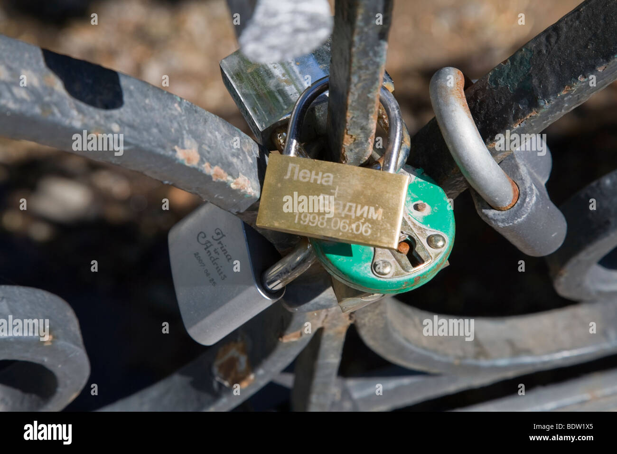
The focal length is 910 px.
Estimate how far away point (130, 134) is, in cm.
27.7
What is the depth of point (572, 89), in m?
0.317
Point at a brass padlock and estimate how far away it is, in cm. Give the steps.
Pixel: (335, 188)
Edges: (264, 182), (406, 193)
Span in the image = sqrt((406 - 264)^2 + (193 - 182)^2) = 142 px
Actual span ≈ 4.7 cm
Distance = focal length * actual span / span in the image = 910 * 4.7 / 142 = 30.1 cm
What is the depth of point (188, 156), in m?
0.291
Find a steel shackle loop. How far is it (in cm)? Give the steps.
Pixel: (469, 141)
Edges: (434, 73), (503, 209)
Span in the image = sqrt((503 - 434)^2 + (209 - 73)^2) = 153 px
Actual span ≈ 5.4 cm
Distance = focal length * actual span / span in the image = 910 * 5.4 / 153 = 32.1 cm
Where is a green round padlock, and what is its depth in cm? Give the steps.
Pixel: (411, 244)
Edges: (343, 283), (451, 207)
Span in the image = sqrt((451 - 343)^2 + (283 - 207)^2) = 132 px
Actual span ≈ 4.7 cm
Distance = focal length * actual span / span in the image = 910 * 4.7 / 132 = 32.4 cm
